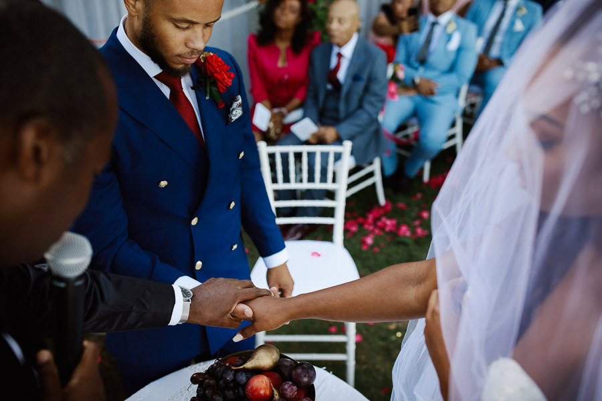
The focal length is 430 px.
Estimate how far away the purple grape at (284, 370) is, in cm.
115.7
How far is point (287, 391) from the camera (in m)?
1.088
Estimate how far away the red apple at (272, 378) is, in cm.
113.1
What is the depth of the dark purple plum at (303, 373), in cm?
112.2
